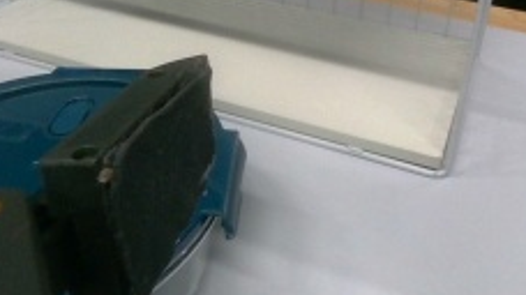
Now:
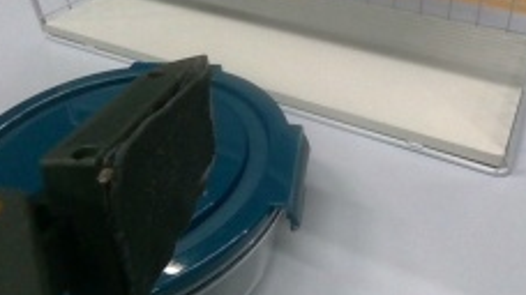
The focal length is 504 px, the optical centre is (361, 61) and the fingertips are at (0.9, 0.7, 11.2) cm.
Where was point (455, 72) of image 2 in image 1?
[395, 77]
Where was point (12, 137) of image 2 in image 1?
out of view
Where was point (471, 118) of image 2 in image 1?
[410, 122]
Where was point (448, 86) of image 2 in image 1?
[388, 90]
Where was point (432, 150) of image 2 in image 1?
[371, 154]
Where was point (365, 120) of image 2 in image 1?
[303, 125]
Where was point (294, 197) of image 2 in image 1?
[228, 204]
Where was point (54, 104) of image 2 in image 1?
out of view
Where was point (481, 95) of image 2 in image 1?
[420, 99]
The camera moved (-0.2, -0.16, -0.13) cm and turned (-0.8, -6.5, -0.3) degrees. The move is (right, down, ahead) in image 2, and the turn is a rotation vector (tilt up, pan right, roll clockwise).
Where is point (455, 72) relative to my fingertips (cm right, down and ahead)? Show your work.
Match in image 1: (395, 77)
Lens distortion: small
Corrected for the turn = (395, 77) rotated by (0.8, 6.5, 0.3) degrees = (453, 70)
Shift in x = 453 - 455 = -2 px, too small to triangulate
Depth by eye ≈ 37.2 cm
Right of the camera = (x - centre x) · depth / focal length = (455 - 361) · 37.2 / 504 = 6.9 cm
Down from the camera = (y - centre y) · depth / focal length = (72 - 61) · 37.2 / 504 = 0.8 cm
Offset = (right, down, depth) - fingertips = (6.9, 0.8, 37.2) - (0.9, 0.7, 11.2) = (6.0, 0.1, 26.0) cm
Between the fingers? no
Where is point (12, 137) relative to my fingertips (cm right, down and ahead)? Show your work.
Match in image 1: out of view, so can't triangulate
Depth by eye ≈ 22.6 cm
Right of the camera ≈ -15.8 cm
Down from the camera ≈ 3.4 cm
Offset = (right, down, depth) - fingertips = (-15.8, 3.4, 22.6) - (0.9, 0.7, 11.2) = (-16.7, 2.7, 11.4) cm
Between the fingers? no
